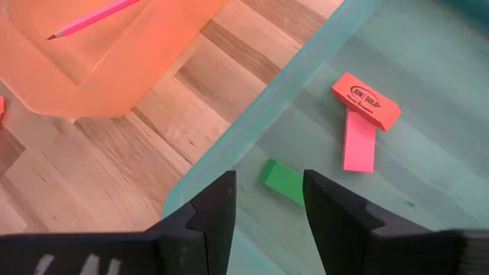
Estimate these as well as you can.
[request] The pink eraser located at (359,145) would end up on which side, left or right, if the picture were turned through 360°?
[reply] right
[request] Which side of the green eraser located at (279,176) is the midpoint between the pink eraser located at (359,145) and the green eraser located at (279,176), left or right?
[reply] right
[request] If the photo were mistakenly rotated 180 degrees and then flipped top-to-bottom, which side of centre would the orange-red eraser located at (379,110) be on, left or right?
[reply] left
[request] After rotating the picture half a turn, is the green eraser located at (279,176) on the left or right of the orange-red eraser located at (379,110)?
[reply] right
